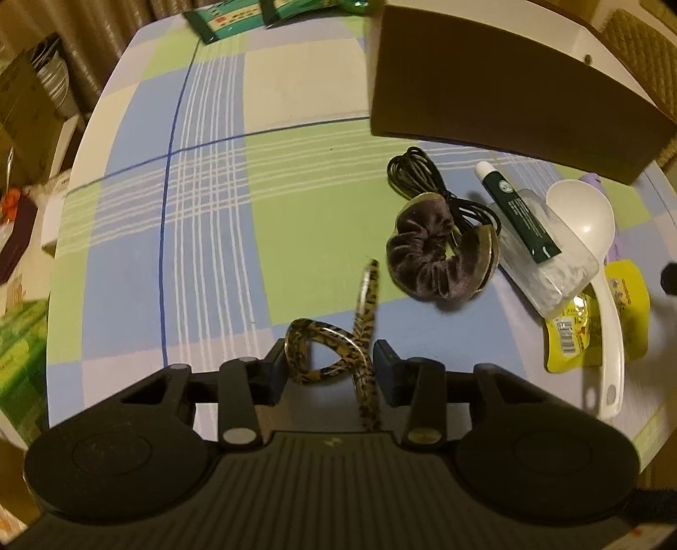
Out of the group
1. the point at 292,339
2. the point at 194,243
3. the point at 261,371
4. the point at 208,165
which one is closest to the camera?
the point at 261,371

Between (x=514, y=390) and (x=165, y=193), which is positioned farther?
(x=165, y=193)

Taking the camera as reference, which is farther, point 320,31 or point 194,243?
point 320,31

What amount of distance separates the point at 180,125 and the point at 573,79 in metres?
0.35

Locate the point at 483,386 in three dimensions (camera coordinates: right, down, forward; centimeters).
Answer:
(4.3, 3.4, 7.9)

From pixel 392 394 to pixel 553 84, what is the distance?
0.826 ft

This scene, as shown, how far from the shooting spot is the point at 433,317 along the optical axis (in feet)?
0.61

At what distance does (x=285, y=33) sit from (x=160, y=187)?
288mm

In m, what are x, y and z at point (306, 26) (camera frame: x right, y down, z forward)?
(-0.040, -0.347, 0.351)

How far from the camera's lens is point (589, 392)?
0.518 ft

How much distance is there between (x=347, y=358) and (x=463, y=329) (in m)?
0.08

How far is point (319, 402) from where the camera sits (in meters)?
0.16

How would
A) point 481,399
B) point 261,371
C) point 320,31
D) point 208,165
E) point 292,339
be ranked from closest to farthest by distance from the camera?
point 481,399, point 261,371, point 292,339, point 208,165, point 320,31

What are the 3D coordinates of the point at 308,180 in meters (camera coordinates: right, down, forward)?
(-0.020, -0.067, 0.231)

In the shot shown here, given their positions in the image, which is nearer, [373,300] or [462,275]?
[462,275]

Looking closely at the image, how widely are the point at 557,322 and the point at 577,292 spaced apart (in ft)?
0.09

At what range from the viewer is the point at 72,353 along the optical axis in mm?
167

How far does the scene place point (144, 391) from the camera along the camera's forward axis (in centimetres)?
7.5

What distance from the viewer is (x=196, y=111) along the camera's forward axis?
0.880ft

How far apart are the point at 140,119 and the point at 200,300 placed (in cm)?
23.5

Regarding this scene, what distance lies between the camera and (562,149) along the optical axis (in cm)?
23.2

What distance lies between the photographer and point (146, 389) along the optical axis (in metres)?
0.08

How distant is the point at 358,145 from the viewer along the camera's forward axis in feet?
0.81
